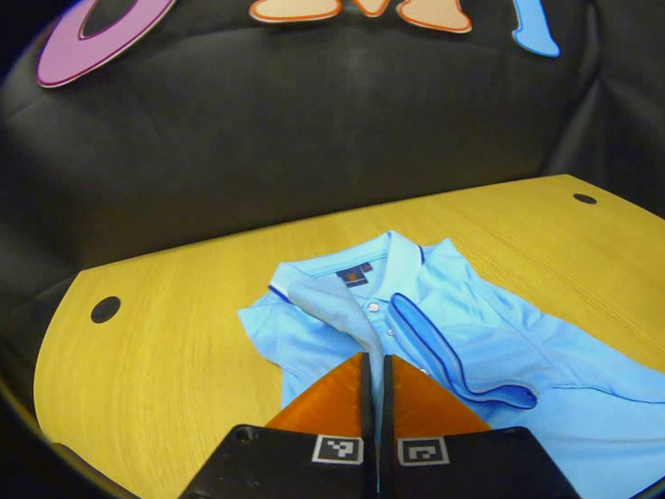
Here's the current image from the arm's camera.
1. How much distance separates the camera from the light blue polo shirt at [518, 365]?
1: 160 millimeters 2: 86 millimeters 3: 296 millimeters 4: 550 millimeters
1
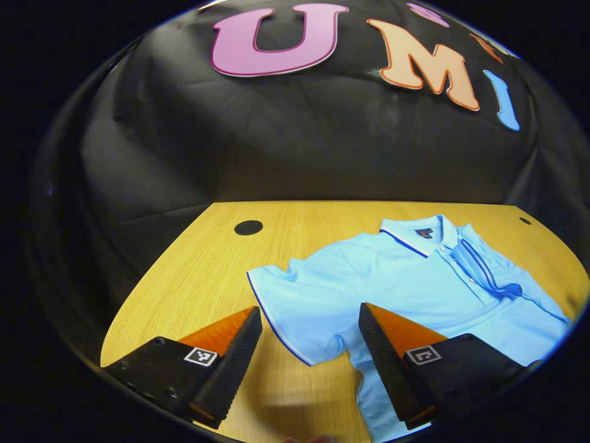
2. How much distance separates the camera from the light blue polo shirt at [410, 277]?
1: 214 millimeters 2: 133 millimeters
1
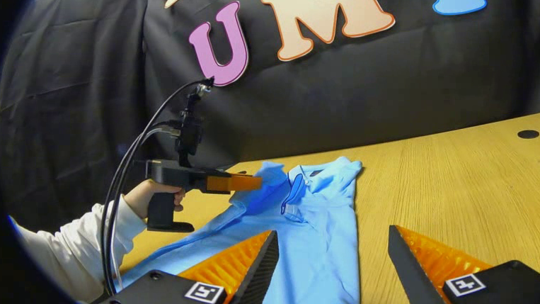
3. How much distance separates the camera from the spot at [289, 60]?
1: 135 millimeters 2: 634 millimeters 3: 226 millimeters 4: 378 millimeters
2
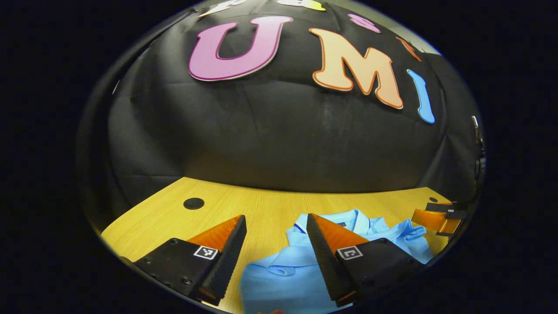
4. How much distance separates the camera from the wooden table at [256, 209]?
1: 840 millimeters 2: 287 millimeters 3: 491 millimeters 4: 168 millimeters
2
